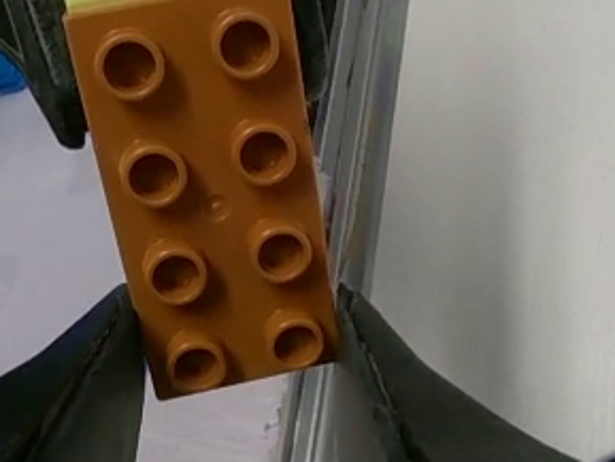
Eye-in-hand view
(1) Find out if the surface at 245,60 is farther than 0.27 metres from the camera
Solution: No
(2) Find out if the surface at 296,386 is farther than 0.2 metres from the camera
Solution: Yes
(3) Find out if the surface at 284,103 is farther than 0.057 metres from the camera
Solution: Yes
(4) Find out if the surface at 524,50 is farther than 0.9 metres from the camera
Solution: No
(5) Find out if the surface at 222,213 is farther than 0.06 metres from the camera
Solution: Yes
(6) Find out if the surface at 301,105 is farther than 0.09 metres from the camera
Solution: Yes
